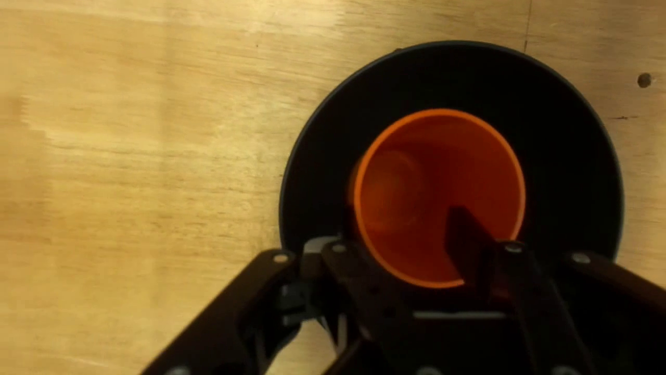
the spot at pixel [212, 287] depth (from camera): 268 mm
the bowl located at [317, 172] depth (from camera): 220 mm
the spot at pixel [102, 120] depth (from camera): 262 mm
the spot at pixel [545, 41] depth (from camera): 251 mm
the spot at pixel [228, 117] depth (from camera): 260 mm
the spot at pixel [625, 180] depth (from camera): 257 mm
